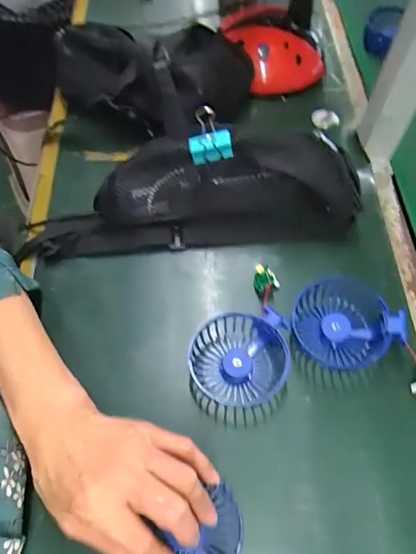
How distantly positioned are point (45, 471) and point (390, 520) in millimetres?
273

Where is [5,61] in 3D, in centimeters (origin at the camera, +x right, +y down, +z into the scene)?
(-41.2, -42.8, 87.0)

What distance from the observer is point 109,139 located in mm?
578

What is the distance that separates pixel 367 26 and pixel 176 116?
1.184ft

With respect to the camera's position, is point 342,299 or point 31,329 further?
point 342,299

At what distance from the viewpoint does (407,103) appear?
1.543 ft

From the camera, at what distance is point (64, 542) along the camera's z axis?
0.295m

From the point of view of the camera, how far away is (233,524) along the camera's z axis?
10.80 inches

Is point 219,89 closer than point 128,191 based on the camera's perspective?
No

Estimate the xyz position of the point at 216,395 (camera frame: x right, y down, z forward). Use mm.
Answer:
(8, 114, 360)

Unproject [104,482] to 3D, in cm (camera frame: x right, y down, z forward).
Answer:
(-6.6, 13.2, 23.5)

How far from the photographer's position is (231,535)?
27.0cm

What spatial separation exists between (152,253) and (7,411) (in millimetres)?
223

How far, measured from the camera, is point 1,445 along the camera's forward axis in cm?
27.4

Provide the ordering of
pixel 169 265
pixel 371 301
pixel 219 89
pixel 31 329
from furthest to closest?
pixel 219 89 > pixel 169 265 > pixel 371 301 > pixel 31 329

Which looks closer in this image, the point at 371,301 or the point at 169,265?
the point at 371,301

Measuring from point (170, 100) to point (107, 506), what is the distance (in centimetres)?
46.8

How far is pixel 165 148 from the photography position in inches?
17.81

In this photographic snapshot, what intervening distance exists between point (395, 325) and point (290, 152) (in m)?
0.203

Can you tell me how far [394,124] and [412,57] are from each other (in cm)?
7.3

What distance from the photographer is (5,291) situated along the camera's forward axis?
1.092ft

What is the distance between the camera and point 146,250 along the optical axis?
0.453 m

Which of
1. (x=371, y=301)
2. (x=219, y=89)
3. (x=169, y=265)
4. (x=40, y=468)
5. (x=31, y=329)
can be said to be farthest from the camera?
(x=219, y=89)
